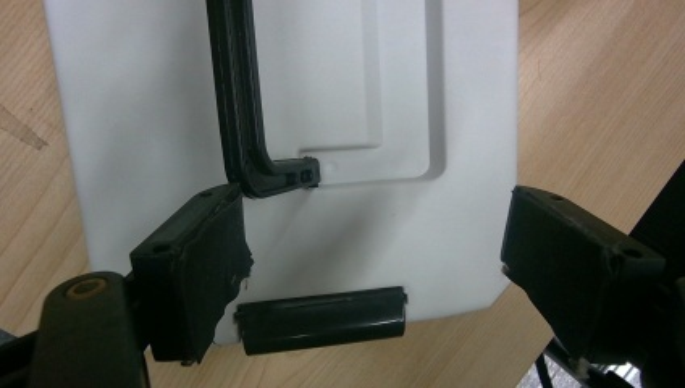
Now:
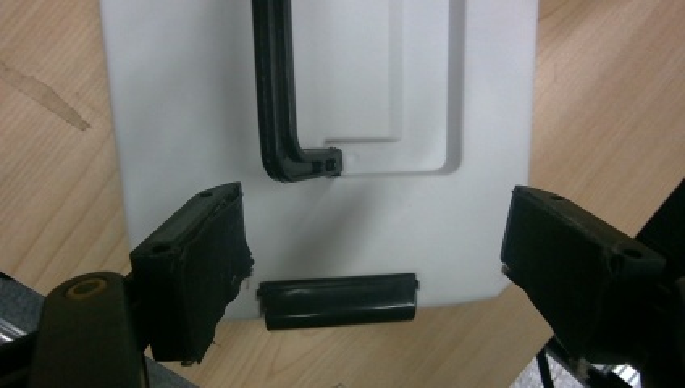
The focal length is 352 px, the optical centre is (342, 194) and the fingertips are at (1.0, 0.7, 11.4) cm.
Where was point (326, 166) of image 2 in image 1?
[301, 177]
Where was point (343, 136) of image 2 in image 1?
[318, 145]
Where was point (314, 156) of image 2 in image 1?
[287, 167]
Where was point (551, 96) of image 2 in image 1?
[536, 94]
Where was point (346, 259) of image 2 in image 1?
[330, 275]
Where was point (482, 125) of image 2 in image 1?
[466, 127]
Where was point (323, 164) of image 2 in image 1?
[298, 175]
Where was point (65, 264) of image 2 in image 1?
[25, 294]
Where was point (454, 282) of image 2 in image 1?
[445, 293]
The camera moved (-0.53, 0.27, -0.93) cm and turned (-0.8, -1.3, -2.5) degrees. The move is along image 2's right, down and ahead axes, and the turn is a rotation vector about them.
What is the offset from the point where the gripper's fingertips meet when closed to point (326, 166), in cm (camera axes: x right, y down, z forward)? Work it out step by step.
Same point in image 1: (301, 177)
Lens distortion: small
With the camera's turn undone = (301, 177) rotated by (0.8, 1.3, 2.5) degrees = (310, 171)
Parallax in x = 310 - 326 = -16 px
Pixels from centre = 310 - 342 = -32 px
Depth = (focal length * move right - pixels from centre * move ahead) / parallax = (352 * (-0.53) - (-32) * (-0.93)) / (-16) = (-186.56 - 29.76) / (-16) = -216.32 / (-16) = 13.5 cm
Right of the camera = (x - centre x) * depth / focal length = (326 - 342) * 13.5 / 352 = -0.6 cm
Down from the camera = (y - centre y) * depth / focal length = (166 - 194) * 13.5 / 352 = -1.1 cm
From the fingertips = (right, down, depth) - fingertips = (-0.6, -1.1, 13.5) - (1.0, 0.7, 11.4) = (-1.6, -1.8, 2.1) cm
Between the fingers? no
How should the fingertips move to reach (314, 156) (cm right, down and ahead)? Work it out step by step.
Same point in image 1: (287, 167)
Lens distortion: small
With the camera's turn undone = (287, 167) rotated by (0.8, 1.3, 2.5) degrees = (296, 160)
Parallax in x = 296 - 314 = -18 px
Pixels from centre = 296 - 342 = -46 px
Depth = (focal length * move right - pixels from centre * move ahead) / parallax = (352 * (-0.53) - (-46) * (-0.93)) / (-18) = (-186.56 - 42.78) / (-18) = -229.34 / (-18) = 12.7 cm
Right of the camera = (x - centre x) * depth / focal length = (314 - 342) * 12.7 / 352 = -1.0 cm
Down from the camera = (y - centre y) * depth / focal length = (156 - 194) * 12.7 / 352 = -1.4 cm
From the fingertips = (right, down, depth) - fingertips = (-1.0, -1.4, 12.7) - (1.0, 0.7, 11.4) = (-2.0, -2.1, 1.3) cm
Between the fingers? no
